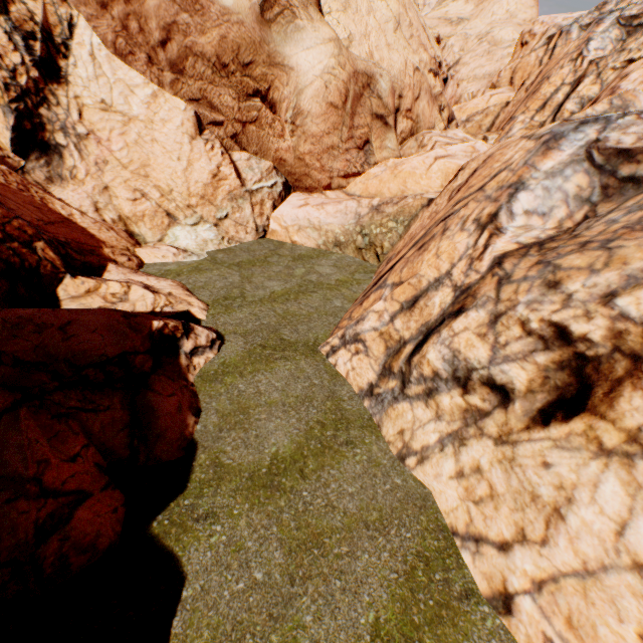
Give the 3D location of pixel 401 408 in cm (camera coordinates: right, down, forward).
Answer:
(176, 192, 709)

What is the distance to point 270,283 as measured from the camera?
12641 mm

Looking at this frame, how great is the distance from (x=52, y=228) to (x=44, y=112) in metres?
6.13

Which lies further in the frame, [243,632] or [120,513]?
[120,513]

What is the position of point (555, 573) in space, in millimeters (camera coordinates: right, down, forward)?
(3235, 3486, 4453)

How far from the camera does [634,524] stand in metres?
3.76

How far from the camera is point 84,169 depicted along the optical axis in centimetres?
1362

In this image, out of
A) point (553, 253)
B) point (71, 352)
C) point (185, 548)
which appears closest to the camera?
point (185, 548)

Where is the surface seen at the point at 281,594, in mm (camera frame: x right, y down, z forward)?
(-573, 3941, 4645)

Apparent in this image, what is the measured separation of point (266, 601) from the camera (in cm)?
455

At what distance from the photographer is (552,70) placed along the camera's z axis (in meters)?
24.8

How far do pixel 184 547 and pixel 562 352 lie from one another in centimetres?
639

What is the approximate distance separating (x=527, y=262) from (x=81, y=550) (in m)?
8.38

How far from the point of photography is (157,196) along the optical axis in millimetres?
14391

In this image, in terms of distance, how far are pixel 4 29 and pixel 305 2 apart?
12.3 meters

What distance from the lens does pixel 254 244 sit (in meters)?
16.0

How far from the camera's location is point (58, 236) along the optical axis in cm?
1055

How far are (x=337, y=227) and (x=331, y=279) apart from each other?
12.1 feet

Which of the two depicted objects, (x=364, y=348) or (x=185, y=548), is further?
(x=364, y=348)

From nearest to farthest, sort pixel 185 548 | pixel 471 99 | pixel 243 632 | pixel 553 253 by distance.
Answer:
pixel 243 632, pixel 185 548, pixel 553 253, pixel 471 99

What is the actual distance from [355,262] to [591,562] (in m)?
12.8

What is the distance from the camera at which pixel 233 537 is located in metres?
5.17

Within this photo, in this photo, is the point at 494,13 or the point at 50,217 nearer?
the point at 50,217
